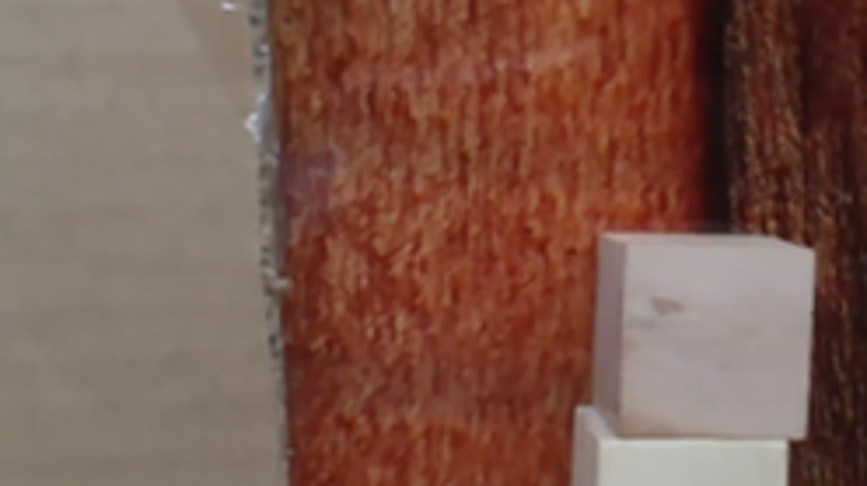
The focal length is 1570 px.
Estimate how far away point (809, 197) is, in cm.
27.2
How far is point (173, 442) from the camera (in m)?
0.253
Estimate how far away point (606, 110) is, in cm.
26.5
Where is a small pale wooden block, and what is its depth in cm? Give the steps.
Position in the image: (700, 291)
Edges: (700, 434), (707, 234)
Apparent size = √((707 - 700)² + (434 - 234)²) = 200 px
True size ≈ 3.1 cm
Depth = focal length × true size / apparent size = 1570 × 3.1 / 200 = 24.3 cm
